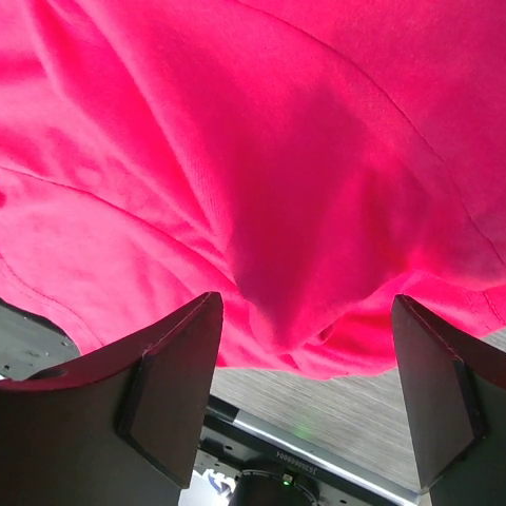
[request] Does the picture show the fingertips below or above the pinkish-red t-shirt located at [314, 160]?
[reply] Below.
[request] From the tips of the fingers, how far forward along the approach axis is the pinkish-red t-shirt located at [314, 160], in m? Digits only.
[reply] 0.036
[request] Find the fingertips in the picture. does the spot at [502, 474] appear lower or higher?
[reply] Lower.
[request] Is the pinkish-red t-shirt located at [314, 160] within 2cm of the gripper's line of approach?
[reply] No.
